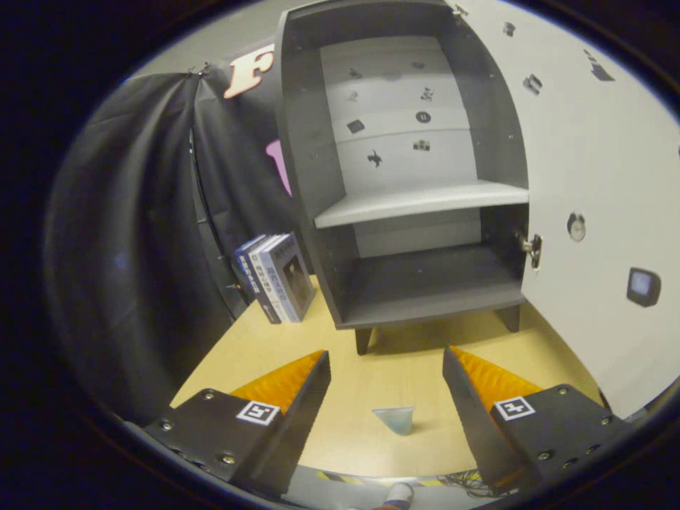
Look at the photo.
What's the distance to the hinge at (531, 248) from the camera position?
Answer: Roughly 26.3 cm.
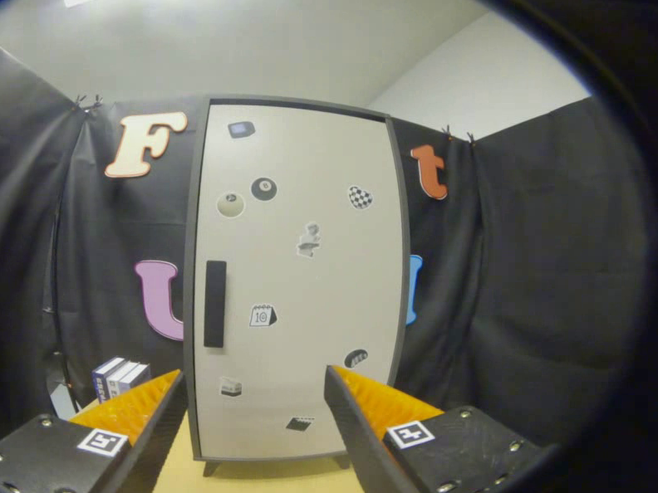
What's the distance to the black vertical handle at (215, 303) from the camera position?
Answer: Roughly 36.3 cm.
